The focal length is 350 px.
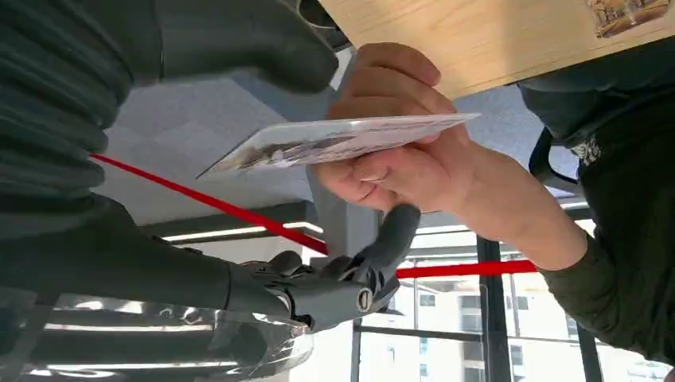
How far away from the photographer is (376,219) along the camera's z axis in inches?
53.68
